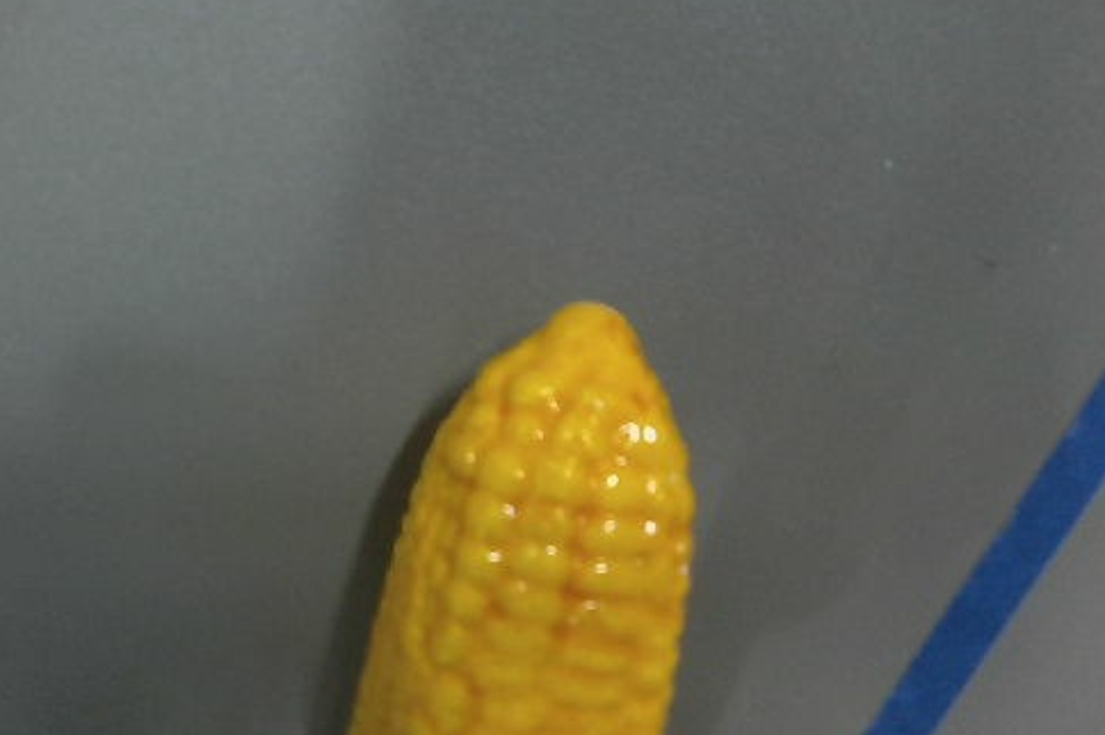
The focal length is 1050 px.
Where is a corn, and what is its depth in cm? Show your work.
Position in the image: (549, 567)
Edge pixels: (397, 536), (690, 586)
Apparent size = sqrt((690 - 397)^2 + (586 - 536)^2) = 297 px
Real size ≈ 3.7 cm
Distance = focal length * real size / apparent size = 1050 * 3.7 / 297 = 13.1 cm
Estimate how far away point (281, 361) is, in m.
0.156
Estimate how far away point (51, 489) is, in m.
0.158
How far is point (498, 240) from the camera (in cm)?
15.4
